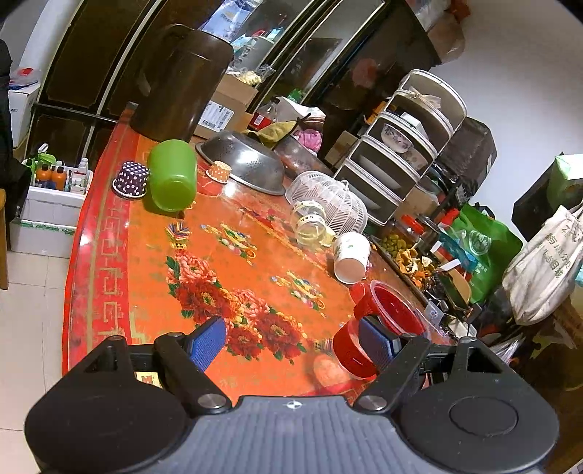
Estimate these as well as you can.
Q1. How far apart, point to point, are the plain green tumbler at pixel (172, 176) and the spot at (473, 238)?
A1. 1.212 m

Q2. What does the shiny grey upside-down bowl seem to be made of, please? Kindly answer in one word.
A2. Metal

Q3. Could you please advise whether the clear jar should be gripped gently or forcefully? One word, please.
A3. Gently

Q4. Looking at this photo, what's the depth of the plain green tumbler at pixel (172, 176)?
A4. 0.285 m

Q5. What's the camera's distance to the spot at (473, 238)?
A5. 1.023 m

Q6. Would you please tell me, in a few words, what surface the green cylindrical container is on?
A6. A table with an orange-red floral cover

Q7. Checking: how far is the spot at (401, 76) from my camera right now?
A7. 1.359 m

